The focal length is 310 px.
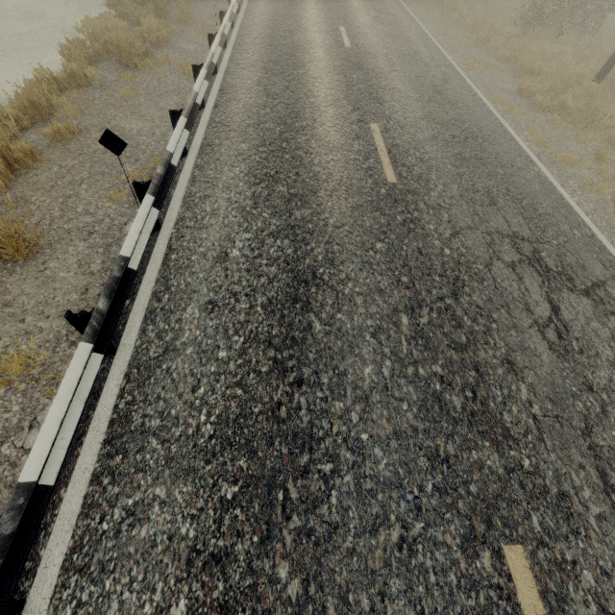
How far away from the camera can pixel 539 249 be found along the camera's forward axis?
16.1 feet

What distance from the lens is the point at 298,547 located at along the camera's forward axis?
2436 mm

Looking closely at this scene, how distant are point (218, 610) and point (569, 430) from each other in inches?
142

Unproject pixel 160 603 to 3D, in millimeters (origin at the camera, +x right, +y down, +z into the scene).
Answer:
(-1053, 2130, 2209)

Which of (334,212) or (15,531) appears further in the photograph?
(334,212)

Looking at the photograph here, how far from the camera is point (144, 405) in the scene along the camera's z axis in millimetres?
3016

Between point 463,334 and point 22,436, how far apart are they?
4.76 m

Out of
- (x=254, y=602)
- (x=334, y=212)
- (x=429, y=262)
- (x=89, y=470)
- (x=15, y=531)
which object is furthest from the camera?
(x=334, y=212)

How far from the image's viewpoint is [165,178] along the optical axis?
13.8 feet

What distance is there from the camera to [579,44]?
13.3 metres

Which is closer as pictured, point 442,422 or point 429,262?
point 442,422

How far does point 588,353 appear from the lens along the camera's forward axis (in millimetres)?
3805

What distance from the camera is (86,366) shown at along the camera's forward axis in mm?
2477

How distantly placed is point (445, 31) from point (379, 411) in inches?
681

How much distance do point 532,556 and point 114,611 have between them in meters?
3.23

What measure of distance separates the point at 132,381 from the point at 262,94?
7.14 meters

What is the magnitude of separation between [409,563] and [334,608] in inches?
25.9

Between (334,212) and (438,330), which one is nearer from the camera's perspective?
(438,330)

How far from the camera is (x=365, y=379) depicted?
10.8 ft

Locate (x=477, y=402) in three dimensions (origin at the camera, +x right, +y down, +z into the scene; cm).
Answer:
(179, 100, 325)

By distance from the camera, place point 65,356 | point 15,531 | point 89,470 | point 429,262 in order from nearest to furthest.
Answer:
1. point 15,531
2. point 89,470
3. point 65,356
4. point 429,262

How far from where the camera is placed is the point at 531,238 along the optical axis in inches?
199

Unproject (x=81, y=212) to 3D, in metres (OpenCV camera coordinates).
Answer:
(-3.48, -1.46, 4.73)
